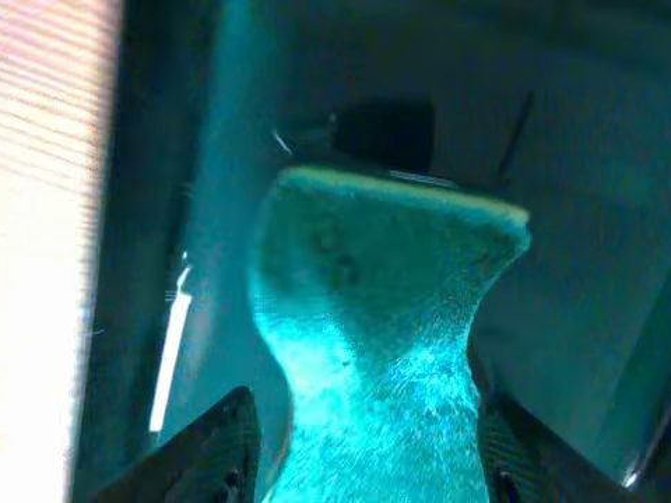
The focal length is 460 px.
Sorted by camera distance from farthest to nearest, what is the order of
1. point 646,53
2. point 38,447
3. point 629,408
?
point 38,447
point 629,408
point 646,53

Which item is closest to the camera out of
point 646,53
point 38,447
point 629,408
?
point 646,53

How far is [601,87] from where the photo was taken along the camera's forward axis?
127 mm

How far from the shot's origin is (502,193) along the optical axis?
0.138 metres

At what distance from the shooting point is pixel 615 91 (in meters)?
0.127

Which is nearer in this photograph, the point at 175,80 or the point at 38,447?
the point at 175,80

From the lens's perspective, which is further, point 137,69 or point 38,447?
point 38,447

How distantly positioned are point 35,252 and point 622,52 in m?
0.195

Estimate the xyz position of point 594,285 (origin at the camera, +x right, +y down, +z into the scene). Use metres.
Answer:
(0.085, 0.011, 0.142)

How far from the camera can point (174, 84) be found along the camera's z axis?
13.6 cm

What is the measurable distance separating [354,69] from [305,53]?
15mm

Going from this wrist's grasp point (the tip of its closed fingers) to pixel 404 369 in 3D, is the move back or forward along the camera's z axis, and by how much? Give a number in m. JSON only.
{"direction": "forward", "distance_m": 0.031}

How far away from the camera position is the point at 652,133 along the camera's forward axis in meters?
0.129

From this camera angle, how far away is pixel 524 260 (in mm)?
142

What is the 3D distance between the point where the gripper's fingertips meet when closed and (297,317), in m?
0.037

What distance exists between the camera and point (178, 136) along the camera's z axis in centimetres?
13.9

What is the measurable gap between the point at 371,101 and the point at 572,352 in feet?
0.350

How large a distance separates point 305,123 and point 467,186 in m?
0.053

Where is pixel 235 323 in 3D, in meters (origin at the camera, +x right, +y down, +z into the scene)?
(-0.033, 0.024, 0.156)

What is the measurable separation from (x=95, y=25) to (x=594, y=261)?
171mm

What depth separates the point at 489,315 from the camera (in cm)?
14.8

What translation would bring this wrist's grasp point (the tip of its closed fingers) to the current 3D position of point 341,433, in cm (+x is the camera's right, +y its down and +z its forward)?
(-0.4, 2.0, 3.9)

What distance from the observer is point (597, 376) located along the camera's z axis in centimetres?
15.0

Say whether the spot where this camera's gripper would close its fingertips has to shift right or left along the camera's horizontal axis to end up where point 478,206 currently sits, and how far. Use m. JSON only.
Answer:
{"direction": "right", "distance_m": 0.030}

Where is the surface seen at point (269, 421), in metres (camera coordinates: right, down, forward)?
(-0.024, 0.061, 0.165)

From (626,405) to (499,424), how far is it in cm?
10.5

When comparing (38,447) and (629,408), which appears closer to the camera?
(629,408)
